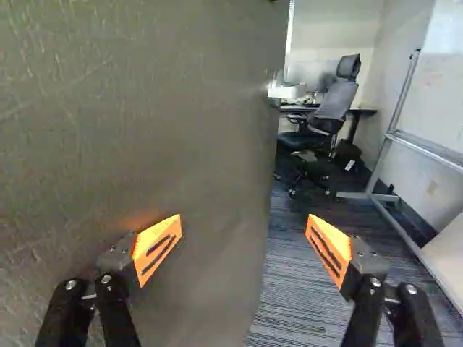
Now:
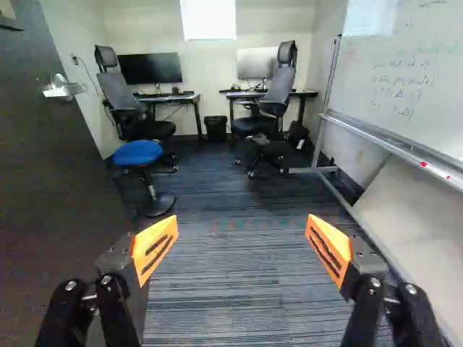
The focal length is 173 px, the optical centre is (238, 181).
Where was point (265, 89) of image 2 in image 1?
[315, 104]
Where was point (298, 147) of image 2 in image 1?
[346, 168]
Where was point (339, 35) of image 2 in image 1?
[417, 50]
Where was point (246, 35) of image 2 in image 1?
[299, 49]
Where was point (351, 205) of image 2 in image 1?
[420, 247]
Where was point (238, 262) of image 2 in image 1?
[276, 293]
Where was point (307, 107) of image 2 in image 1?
[361, 125]
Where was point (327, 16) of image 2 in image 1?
[394, 30]
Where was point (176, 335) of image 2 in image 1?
out of view
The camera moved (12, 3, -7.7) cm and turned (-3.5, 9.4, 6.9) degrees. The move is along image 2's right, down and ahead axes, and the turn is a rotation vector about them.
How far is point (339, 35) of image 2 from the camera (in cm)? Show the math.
In image 1: (417, 50)
Lens distortion: too large to triangulate
Estimated depth ~ 127.3 cm
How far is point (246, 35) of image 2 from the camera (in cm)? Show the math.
In image 1: (299, 49)
Lens distortion: small
Corrected for the turn = (299, 49) rotated by (3.5, -9.4, -6.9) degrees = (254, 32)
Parallax in x = 254 - 246 = 8 px, too small to triangulate
Estimated depth ~ 229.6 cm
